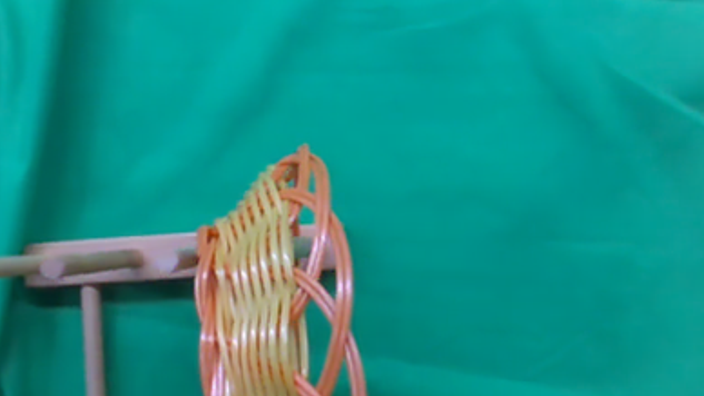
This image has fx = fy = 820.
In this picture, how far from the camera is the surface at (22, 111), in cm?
Estimated at 38.7 centimeters.
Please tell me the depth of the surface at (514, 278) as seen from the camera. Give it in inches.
15.3 inches from the camera.
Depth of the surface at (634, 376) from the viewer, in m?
0.383 meters, roughly.
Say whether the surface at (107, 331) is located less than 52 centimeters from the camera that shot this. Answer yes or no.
yes
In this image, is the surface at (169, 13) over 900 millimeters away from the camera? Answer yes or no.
no
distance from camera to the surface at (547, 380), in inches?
The depth is 15.2 inches.
